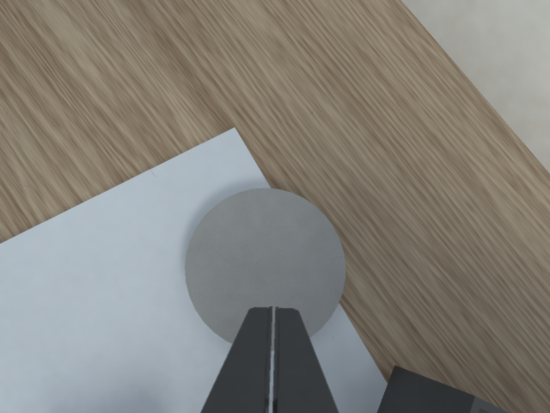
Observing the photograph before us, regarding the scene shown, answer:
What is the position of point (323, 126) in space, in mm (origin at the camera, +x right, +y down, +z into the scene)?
(31, -51, 262)

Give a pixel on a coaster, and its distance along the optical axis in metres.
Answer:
(264, 261), 0.234 metres

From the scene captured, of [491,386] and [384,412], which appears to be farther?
[491,386]

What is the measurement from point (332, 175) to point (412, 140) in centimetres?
6.0

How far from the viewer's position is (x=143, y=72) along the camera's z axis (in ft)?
0.832

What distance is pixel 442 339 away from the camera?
0.244m

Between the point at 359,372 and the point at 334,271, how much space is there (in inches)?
2.26

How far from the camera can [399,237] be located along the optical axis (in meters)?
0.253

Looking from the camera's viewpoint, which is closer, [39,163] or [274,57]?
[39,163]

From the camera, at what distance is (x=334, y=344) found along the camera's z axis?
0.767 ft

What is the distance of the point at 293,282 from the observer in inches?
9.21

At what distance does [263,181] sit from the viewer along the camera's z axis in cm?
24.8

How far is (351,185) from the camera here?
25.6cm

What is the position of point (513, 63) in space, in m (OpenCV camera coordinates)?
(0.262, -0.157, 0.455)

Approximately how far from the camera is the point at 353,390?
0.230m

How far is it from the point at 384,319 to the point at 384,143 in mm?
109

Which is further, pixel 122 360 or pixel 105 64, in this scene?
pixel 105 64

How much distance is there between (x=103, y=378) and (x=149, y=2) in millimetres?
225
